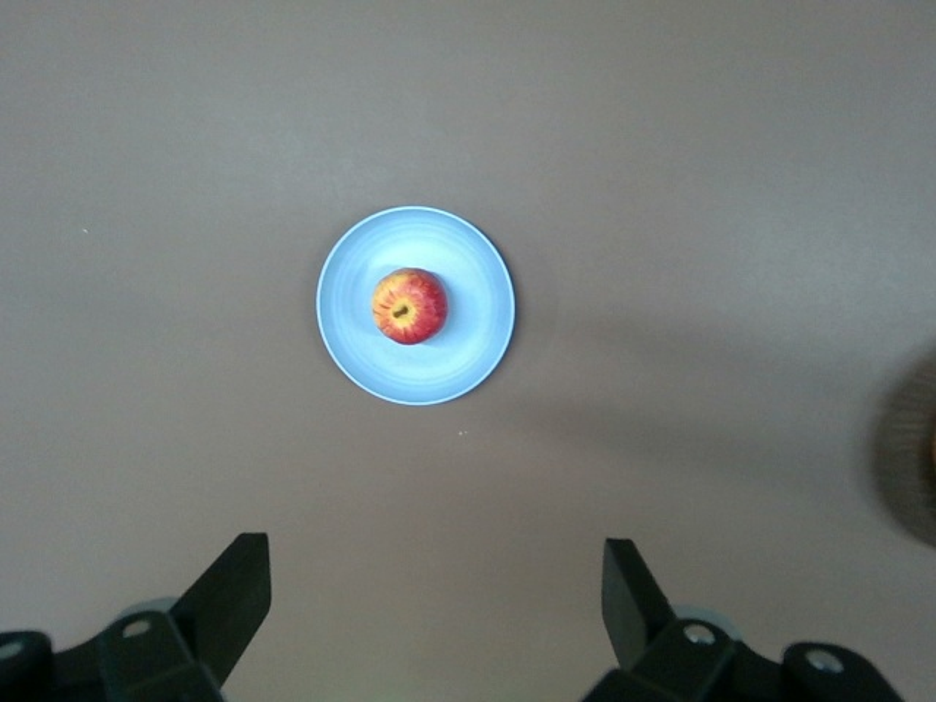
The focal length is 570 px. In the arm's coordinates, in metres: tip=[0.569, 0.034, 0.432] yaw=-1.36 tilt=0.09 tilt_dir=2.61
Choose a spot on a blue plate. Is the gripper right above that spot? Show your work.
Blue plate: pixel (433, 372)
Spot straight below the gripper: (488, 354)
Offset right in the image: about -0.057 m
Offset up in the image: about -0.019 m
Image right, in the arm's axes = (cos(yaw), sin(yaw)) = (cos(-1.36), sin(-1.36)) = (0.209, -0.978)
Image up, in the arm's axes = (-sin(yaw), cos(yaw)) = (0.978, 0.209)
Move = offset right * image right + offset up * image up = -0.057 * (0.209, -0.978) + (-0.019) * (0.978, 0.209) = (-0.030, 0.052) m
Goal = tip + move = (0.569, 0.034) + (-0.030, 0.052) = (0.539, 0.086) m
Distance to move = sqrt((-0.030)^2 + 0.052^2) = 0.060 m
Lined up (within 0.02 m)? 0.060 >= 0.02, so no
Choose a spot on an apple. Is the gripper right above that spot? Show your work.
Apple: pixel (407, 303)
Spot straight below the gripper: (488, 354)
Offset right in the image: about -0.073 m
Offset up in the image: about 0.056 m
Image right, in the arm's axes = (cos(yaw), sin(yaw)) = (cos(-1.36), sin(-1.36)) = (0.209, -0.978)
Image up, in the arm's axes = (-sin(yaw), cos(yaw)) = (0.978, 0.209)
Move = offset right * image right + offset up * image up = -0.073 * (0.209, -0.978) + 0.056 * (0.978, 0.209) = (0.040, 0.083) m
Goal = tip + move = (0.569, 0.034) + (0.040, 0.083) = (0.609, 0.117) m
Distance to move = sqrt(0.040^2 + 0.083^2) = 0.092 m
Lined up (within 0.02 m)? 0.092 >= 0.02, so no
